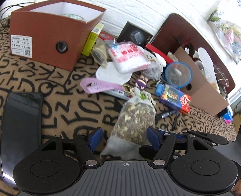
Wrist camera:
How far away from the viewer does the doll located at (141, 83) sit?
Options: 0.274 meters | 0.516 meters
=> 0.274 meters
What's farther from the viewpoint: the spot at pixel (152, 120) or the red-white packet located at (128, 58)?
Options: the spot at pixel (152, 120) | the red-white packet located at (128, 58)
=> the red-white packet located at (128, 58)
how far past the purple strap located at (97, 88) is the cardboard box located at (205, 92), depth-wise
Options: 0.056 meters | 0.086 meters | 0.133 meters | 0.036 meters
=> 0.133 meters
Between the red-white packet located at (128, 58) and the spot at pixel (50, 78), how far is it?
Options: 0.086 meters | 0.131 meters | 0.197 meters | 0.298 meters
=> 0.197 meters
